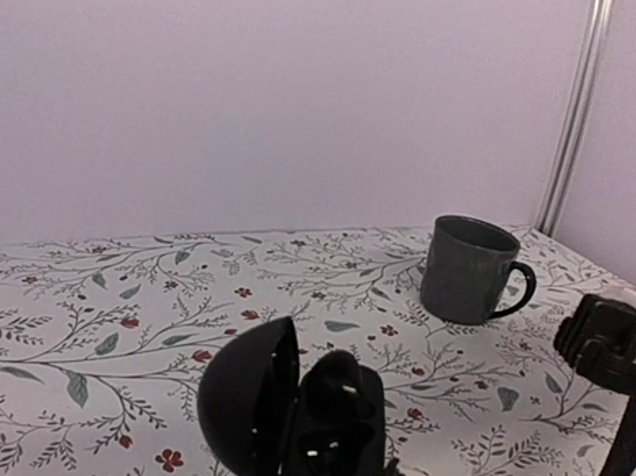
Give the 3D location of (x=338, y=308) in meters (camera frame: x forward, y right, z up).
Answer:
(0.443, 0.020, -0.067)

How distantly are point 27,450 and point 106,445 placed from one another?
0.167 ft

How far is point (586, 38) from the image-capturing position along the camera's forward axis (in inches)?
27.54

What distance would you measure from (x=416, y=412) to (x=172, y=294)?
24.1 cm

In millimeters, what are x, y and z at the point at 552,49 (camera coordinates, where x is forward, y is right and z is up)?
(680, 395, 326)

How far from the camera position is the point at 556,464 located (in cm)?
27.5

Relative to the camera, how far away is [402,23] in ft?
1.801

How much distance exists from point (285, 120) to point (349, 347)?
0.288 metres

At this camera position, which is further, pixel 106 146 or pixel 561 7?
pixel 561 7

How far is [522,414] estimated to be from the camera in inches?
12.84

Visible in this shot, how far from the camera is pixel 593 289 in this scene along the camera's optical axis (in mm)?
593

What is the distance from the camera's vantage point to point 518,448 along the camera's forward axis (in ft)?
0.951

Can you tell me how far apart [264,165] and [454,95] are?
0.971 ft

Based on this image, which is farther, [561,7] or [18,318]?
[561,7]

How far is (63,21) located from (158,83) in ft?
0.411

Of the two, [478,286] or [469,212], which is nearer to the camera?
[478,286]

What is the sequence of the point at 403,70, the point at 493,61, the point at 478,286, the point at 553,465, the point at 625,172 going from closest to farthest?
the point at 553,465
the point at 478,286
the point at 403,70
the point at 493,61
the point at 625,172

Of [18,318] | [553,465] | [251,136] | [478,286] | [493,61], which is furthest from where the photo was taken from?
[493,61]

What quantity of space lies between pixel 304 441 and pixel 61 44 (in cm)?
46.7

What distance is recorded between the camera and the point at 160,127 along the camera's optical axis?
47.9 centimetres

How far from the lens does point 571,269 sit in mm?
650

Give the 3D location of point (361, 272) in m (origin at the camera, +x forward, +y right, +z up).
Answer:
(0.524, 0.049, -0.039)

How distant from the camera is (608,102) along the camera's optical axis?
0.703 metres
